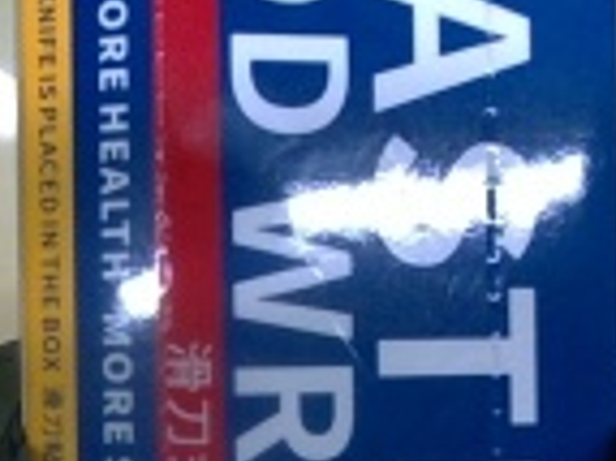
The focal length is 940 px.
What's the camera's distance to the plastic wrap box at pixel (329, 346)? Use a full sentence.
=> The photo places the plastic wrap box at pixel (329, 346) at a depth of 3.2 in.
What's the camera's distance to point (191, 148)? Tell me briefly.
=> The photo places point (191, 148) at a depth of 3.2 in.
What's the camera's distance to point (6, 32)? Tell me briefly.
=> The photo places point (6, 32) at a depth of 13.2 in.
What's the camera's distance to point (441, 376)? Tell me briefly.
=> The photo places point (441, 376) at a depth of 3.3 in.
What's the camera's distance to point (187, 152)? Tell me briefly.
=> The photo places point (187, 152) at a depth of 3.2 in.
